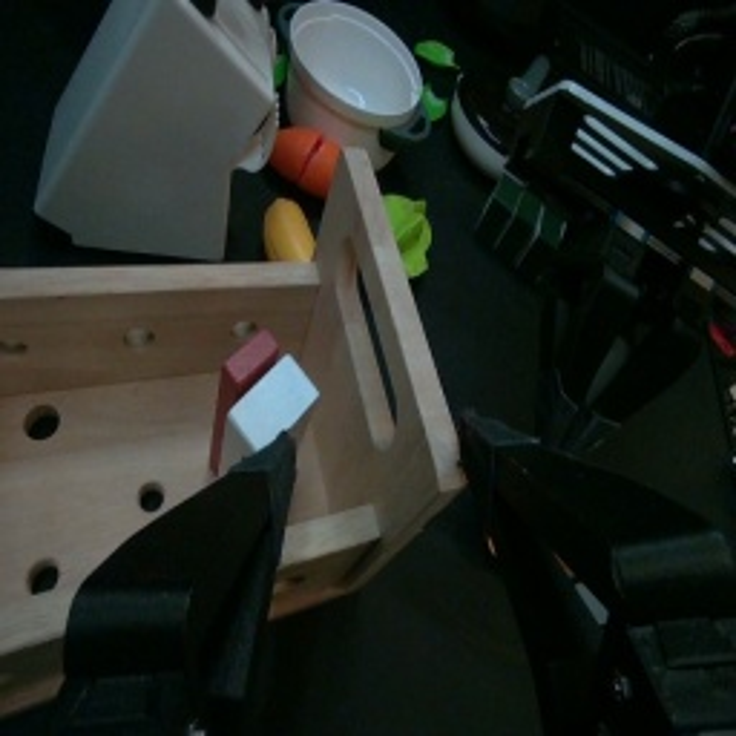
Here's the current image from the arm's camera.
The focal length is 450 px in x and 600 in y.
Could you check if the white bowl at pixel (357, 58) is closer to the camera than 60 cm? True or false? True.
